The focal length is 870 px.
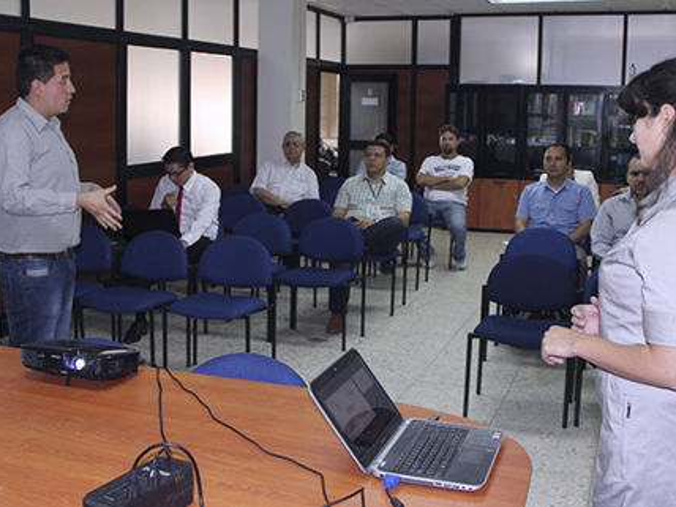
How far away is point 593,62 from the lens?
465 inches

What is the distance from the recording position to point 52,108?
3776 mm

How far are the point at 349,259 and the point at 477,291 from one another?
77.8 inches

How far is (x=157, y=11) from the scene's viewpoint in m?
7.94

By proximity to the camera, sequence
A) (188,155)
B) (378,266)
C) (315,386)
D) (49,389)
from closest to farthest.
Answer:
(315,386)
(49,389)
(188,155)
(378,266)

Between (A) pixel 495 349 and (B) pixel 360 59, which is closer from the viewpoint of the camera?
(A) pixel 495 349

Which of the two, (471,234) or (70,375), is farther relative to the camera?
(471,234)

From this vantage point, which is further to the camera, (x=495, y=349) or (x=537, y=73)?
(x=537, y=73)

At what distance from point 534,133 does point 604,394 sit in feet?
33.4

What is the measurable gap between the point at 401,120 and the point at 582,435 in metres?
8.59

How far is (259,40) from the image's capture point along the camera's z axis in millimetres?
9778

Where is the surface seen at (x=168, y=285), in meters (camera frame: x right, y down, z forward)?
(-1.56, 0.29, 7.93)

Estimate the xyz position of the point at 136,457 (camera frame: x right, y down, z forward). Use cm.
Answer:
(-49, 49, 209)

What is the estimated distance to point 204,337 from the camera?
622cm

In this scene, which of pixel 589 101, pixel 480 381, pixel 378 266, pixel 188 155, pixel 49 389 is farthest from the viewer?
pixel 589 101

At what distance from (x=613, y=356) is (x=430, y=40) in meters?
11.0

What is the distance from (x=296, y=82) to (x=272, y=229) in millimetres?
3550

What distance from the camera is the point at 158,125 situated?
26.6ft

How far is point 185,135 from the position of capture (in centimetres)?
857

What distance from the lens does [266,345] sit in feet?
19.7

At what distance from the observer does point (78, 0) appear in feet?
22.3

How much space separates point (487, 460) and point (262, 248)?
11.9ft

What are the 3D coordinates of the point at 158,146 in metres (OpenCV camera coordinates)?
(-1.69, -1.02, 8.15)
